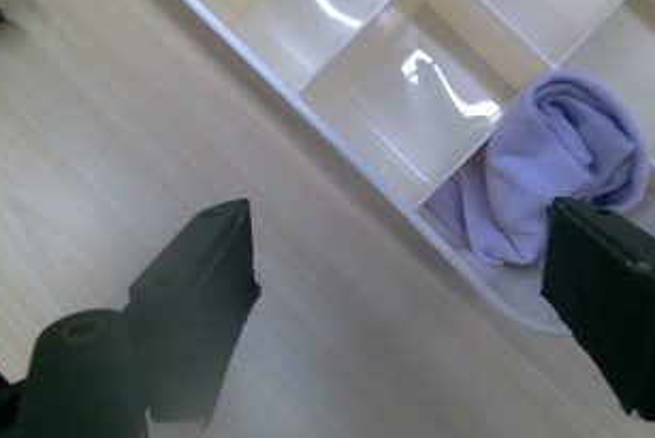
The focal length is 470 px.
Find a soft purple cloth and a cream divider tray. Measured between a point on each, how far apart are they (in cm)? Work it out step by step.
Soft purple cloth: pixel (564, 150), depth ≈ 14.9 cm
Cream divider tray: pixel (400, 35), depth ≈ 20.3 cm
Offset across the image ≈ 7.4 cm
Depth offset = 20.3 - 14.9 = 5.4 cm
Distance = √(offset across the image² + depth offset²) = √(7.4² + 5.4²) = 9.2 cm
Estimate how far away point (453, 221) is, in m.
0.196
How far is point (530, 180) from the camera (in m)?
0.152
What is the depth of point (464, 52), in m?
0.201
